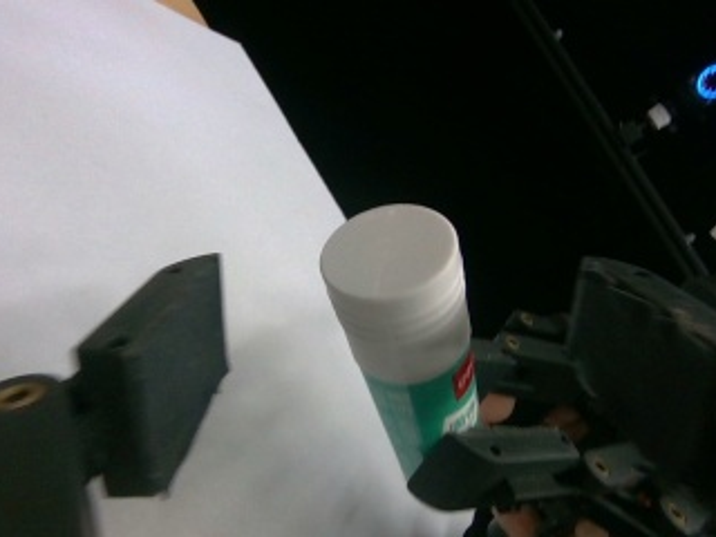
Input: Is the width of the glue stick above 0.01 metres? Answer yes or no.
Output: Yes
